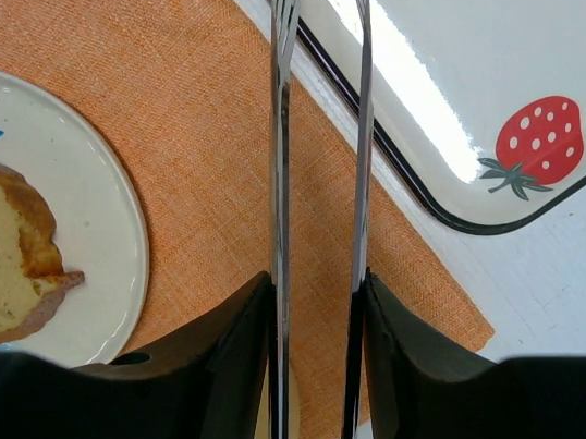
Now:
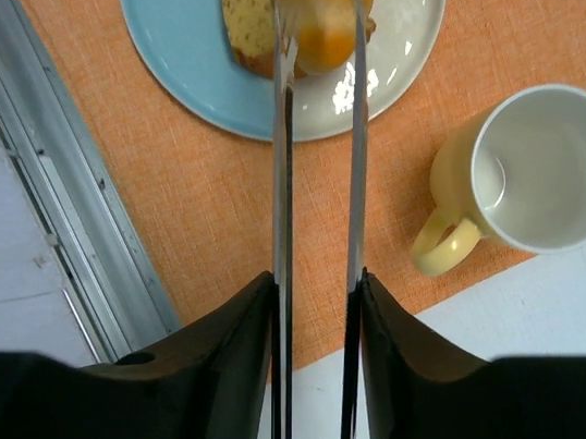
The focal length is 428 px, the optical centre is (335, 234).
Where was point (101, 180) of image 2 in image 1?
out of view
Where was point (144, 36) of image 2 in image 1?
out of view
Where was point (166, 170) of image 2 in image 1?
out of view
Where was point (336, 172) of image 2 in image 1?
hidden
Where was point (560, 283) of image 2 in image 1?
out of view
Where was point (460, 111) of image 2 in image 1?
hidden
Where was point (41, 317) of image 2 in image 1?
out of view
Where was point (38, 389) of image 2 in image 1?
on the gripper
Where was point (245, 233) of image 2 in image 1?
out of view
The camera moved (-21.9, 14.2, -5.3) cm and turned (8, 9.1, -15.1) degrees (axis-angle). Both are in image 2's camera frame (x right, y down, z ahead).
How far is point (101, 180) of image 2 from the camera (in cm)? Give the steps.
Same point in image 1: out of view, so can't triangulate
Depth ≈ 29.7 cm
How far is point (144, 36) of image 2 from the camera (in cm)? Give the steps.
Same point in image 1: out of view, so can't triangulate
Depth ≈ 26.8 cm
